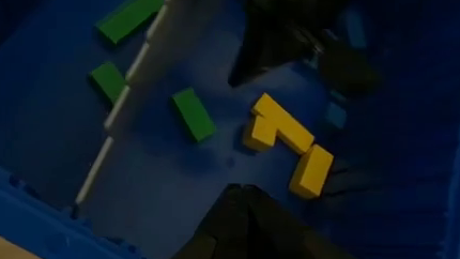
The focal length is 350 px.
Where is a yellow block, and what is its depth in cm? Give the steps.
Pixel: (307, 183)
Edges: (301, 196), (322, 148)
Size in the image = √((322 − 301)² + (196 − 148)²) = 52 px
Real size ≈ 6.6 cm
Depth = focal length × real size / size in the image = 350 × 6.6 / 52 = 44.4 cm
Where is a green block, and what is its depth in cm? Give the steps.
Pixel: (142, 5)
Edges: (123, 4), (139, 25)
Size in the image = √((139 − 123)² + (25 − 4)²) = 26 px
Real size ≈ 3.0 cm
Depth = focal length × real size / size in the image = 350 × 3.0 / 26 = 40.4 cm
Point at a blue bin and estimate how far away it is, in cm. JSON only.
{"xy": [126, 182], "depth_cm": 36.5}
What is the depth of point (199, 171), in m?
0.399
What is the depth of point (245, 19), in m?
0.471
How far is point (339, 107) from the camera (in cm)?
47.6
